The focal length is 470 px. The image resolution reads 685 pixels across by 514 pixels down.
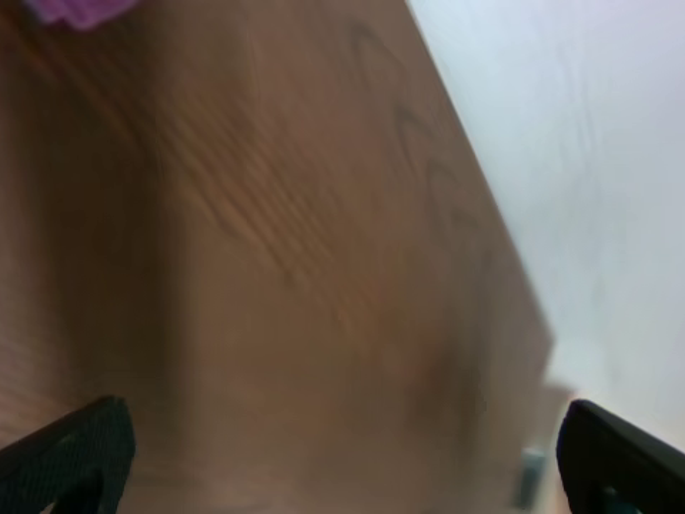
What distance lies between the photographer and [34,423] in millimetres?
281

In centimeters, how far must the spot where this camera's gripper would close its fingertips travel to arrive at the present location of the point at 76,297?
26.1

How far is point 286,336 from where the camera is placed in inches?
17.30

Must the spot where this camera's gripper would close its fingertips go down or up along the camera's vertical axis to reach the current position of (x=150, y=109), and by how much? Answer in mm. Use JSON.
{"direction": "up", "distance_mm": 137}

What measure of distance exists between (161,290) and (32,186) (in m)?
0.108

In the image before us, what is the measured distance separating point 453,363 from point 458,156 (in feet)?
1.031

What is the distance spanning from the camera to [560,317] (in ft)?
3.381

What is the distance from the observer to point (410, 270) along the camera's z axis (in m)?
0.600

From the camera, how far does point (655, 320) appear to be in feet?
3.013

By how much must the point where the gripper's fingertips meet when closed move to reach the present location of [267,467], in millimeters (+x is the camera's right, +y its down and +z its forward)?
(-69, 164, 339)

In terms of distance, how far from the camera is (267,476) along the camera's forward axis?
435 millimetres

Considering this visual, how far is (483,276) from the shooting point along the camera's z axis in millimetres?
778

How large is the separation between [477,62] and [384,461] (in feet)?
1.738

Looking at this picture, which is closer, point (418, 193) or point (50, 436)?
point (50, 436)

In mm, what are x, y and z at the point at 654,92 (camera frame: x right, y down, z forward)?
(370, -196, 545)

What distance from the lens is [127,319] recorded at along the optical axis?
0.321 meters

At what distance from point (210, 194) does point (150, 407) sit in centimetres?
16.6

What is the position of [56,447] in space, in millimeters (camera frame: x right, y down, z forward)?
(-44, 30, 71)

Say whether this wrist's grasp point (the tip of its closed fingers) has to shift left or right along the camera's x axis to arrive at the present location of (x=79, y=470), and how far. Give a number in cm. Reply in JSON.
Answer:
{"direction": "left", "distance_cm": 4.4}

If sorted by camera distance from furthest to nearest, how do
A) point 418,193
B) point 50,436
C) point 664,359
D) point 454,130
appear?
point 664,359, point 454,130, point 418,193, point 50,436

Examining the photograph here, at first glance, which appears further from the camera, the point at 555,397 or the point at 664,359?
the point at 555,397

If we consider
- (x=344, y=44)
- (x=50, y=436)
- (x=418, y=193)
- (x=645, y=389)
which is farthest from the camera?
(x=645, y=389)

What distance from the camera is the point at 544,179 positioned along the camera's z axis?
0.727 m

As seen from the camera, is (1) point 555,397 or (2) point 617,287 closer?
(2) point 617,287

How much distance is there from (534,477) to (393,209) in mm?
897

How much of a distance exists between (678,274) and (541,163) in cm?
34.2

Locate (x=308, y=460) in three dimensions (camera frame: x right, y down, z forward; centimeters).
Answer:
(-3.5, 21.1, 47.8)
